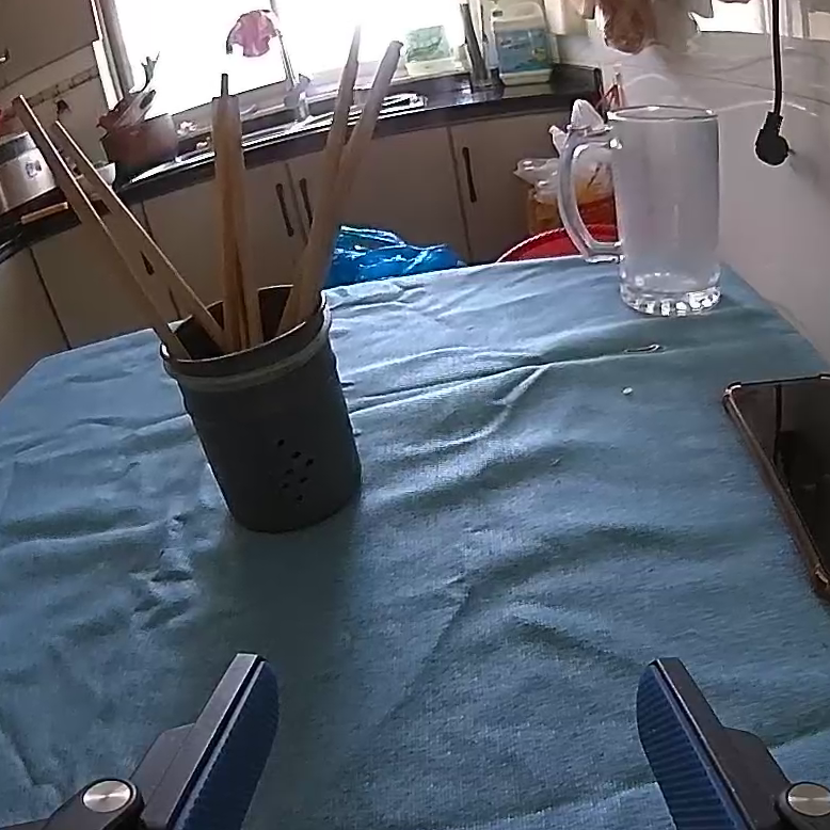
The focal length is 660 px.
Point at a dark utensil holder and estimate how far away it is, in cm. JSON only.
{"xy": [268, 409], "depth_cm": 28.1}
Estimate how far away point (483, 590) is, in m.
0.277
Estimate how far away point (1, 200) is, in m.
1.225
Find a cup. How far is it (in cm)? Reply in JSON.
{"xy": [659, 144], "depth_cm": 38.6}
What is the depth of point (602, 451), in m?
0.339
